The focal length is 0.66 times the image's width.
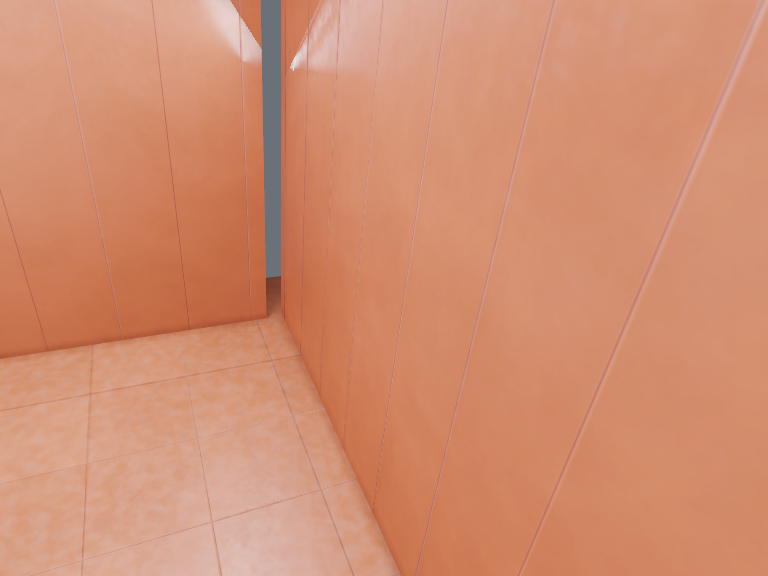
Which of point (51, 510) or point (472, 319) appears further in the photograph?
point (51, 510)

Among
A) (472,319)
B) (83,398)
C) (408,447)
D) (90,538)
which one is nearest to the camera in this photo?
(472,319)

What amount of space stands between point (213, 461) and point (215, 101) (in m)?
1.31

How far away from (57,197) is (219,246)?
612 mm

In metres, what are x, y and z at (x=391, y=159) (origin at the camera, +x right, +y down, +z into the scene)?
(0.018, -0.301, 1.200)

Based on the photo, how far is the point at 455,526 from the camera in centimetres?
114.5

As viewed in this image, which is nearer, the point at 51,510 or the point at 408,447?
the point at 408,447

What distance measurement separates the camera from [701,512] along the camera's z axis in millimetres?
586

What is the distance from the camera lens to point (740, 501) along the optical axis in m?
0.54

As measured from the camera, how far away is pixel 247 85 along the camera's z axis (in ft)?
6.34

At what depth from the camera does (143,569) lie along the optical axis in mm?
1438

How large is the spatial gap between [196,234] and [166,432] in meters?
0.80

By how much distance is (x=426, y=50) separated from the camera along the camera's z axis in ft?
3.27

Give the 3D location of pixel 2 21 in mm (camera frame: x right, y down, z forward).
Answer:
(-1161, -811, 1560)

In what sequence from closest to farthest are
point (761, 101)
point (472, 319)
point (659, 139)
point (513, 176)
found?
point (761, 101) → point (659, 139) → point (513, 176) → point (472, 319)

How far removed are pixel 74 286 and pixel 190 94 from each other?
90.2cm

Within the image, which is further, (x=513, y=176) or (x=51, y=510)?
(x=51, y=510)

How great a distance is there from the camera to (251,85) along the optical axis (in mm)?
1939

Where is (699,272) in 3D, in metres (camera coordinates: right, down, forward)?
(0.339, -0.017, 0.551)

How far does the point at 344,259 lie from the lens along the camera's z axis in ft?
5.23

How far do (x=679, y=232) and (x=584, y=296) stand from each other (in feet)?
0.54

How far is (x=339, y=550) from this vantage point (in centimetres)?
154.5

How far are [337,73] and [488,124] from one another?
745 millimetres
